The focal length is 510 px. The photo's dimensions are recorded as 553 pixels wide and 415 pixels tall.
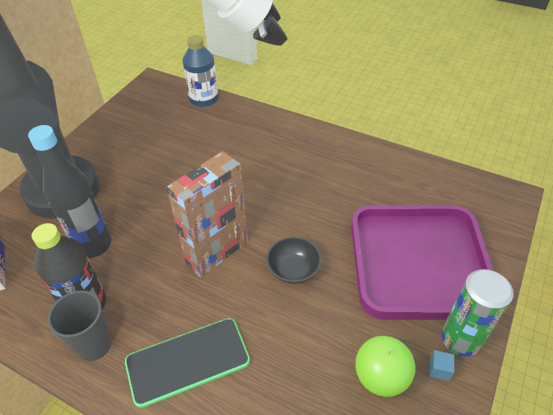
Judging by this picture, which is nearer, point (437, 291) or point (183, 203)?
point (183, 203)

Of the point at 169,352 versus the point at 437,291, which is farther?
the point at 437,291

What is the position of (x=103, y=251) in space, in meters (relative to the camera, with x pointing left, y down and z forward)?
(0.274, 0.070, 0.795)

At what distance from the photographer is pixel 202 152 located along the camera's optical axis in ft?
3.113

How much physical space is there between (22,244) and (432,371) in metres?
0.648

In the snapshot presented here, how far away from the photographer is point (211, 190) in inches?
26.08

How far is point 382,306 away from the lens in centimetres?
72.4

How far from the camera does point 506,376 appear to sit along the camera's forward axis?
161.4cm

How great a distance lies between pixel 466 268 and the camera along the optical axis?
2.511 feet

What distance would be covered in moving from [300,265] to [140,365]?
0.270 meters

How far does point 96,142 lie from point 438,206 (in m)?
0.640

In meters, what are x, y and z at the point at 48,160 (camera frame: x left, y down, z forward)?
(0.297, -0.061, 0.654)

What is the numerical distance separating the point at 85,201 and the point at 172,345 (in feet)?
0.779

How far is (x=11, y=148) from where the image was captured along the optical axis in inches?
28.69

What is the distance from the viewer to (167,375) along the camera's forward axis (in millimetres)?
655

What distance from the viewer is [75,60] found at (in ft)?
3.928
